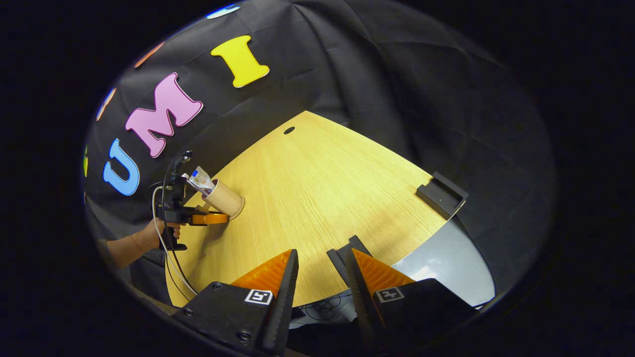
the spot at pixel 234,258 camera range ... 29.8cm
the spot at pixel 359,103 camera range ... 55.9cm
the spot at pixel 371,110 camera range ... 55.1cm
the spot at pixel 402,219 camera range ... 20.7cm
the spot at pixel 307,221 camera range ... 29.0cm
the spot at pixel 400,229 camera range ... 20.0cm
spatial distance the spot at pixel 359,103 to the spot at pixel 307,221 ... 55.6cm
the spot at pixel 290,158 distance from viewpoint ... 47.1cm
